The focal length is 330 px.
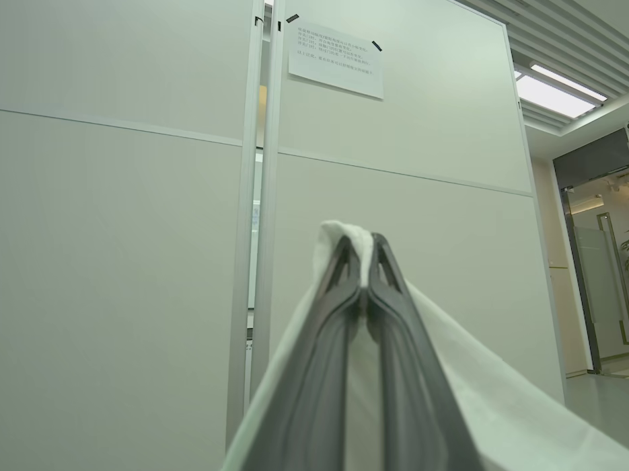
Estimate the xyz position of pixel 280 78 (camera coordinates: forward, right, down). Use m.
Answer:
(0.872, -0.090, -0.420)

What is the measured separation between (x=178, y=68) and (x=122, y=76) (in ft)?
0.39

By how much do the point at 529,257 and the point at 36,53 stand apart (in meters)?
1.44

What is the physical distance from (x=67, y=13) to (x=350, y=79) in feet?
2.24

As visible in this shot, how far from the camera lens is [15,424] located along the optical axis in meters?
0.58

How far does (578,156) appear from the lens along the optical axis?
3293 millimetres

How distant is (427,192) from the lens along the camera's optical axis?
3.175 ft

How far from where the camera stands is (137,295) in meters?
0.68

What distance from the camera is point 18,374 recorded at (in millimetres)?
599

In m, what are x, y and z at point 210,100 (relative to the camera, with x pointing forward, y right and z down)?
(0.792, -0.244, -0.320)

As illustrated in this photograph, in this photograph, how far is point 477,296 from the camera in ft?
3.13

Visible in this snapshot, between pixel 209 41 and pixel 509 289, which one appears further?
pixel 509 289

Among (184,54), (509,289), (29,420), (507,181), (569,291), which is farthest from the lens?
(569,291)

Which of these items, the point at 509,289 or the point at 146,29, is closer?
the point at 146,29

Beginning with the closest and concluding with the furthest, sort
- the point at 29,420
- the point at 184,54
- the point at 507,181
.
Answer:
1. the point at 29,420
2. the point at 184,54
3. the point at 507,181

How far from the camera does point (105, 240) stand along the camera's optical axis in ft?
2.21

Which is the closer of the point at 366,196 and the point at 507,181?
the point at 366,196

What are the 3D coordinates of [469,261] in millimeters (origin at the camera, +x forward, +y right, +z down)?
(972, 482, 81)

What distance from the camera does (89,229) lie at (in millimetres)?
669

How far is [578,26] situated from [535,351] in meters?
2.30

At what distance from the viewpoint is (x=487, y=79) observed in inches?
46.62

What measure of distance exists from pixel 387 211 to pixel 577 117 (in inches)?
130.23

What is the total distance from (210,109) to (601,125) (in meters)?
3.82
